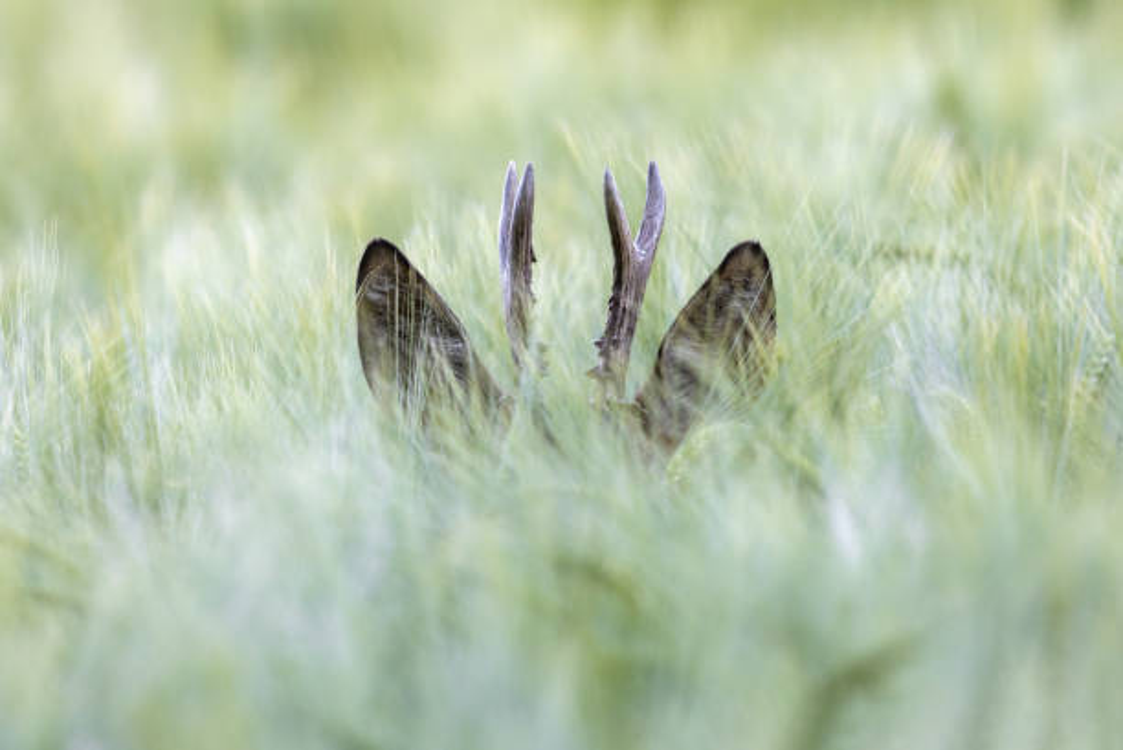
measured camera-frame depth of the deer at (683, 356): 4.4 feet.
